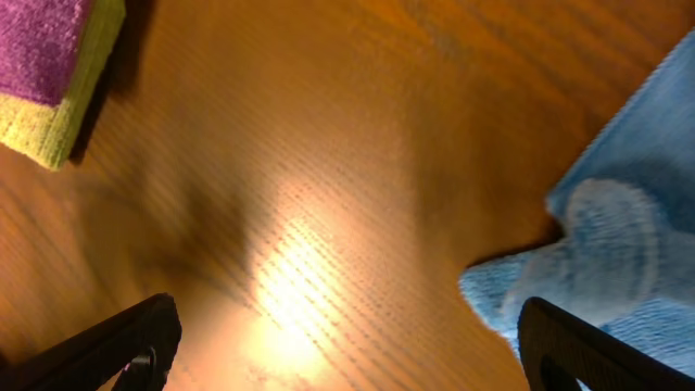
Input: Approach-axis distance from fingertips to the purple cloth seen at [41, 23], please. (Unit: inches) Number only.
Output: 5.5
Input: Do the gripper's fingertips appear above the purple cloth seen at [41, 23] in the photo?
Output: no
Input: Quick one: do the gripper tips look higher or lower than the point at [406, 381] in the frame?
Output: higher
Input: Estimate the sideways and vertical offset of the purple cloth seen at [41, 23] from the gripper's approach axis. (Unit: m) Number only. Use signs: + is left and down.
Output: [+0.167, -0.077]
